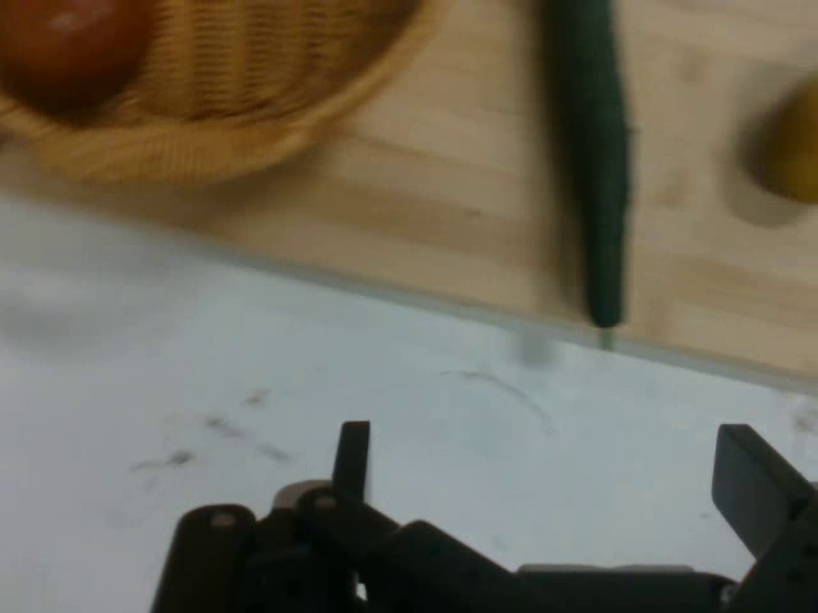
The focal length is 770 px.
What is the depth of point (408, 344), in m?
0.38
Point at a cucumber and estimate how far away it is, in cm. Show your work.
Pixel: (593, 153)
Endpoints: (569, 174), (631, 165)
Span in pixels = √((631 − 569)² + (174 − 165)²) = 63 px
Actual span ≈ 3.0 cm
Depth = focal length × actual span / span in pixels = 770 × 3.0 / 63 = 36.7 cm
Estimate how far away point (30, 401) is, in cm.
37.2
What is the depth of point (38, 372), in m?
0.37
